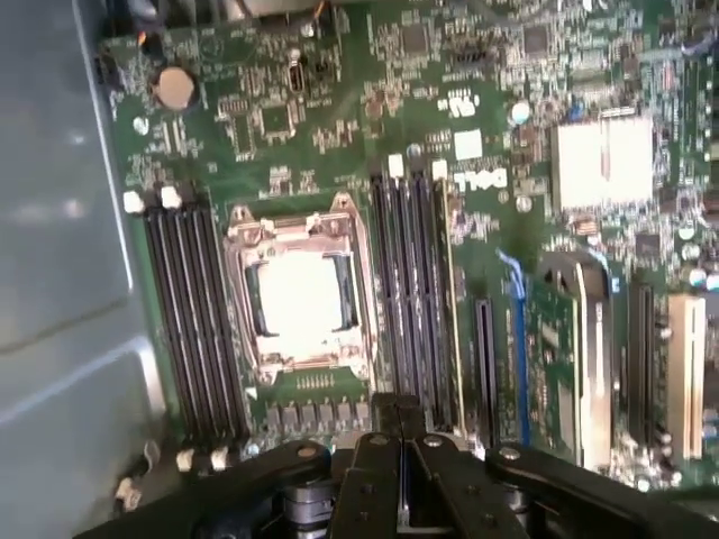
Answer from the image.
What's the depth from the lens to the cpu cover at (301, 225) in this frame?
233 millimetres

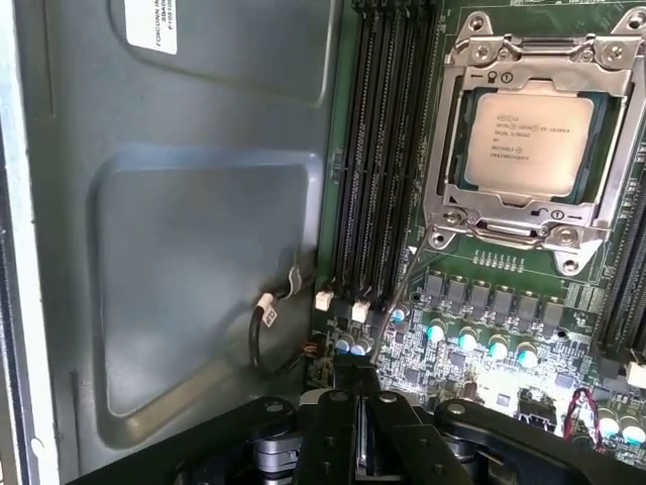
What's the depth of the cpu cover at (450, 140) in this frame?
175 millimetres

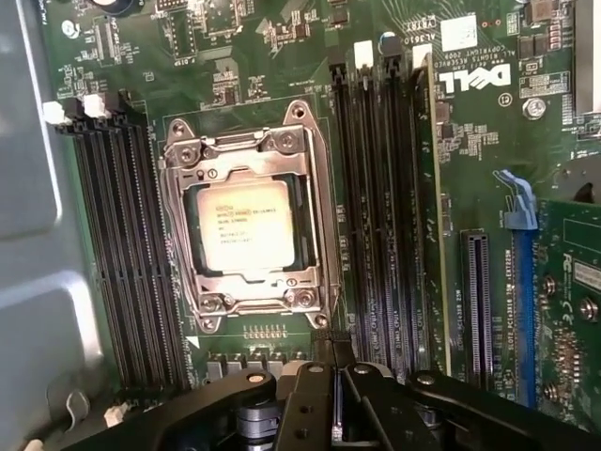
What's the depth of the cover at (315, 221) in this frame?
161 millimetres

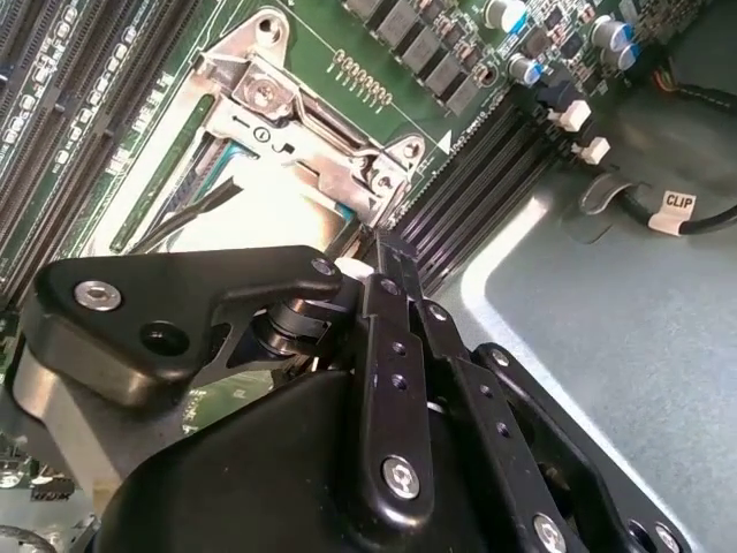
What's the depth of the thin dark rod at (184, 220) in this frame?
125 millimetres

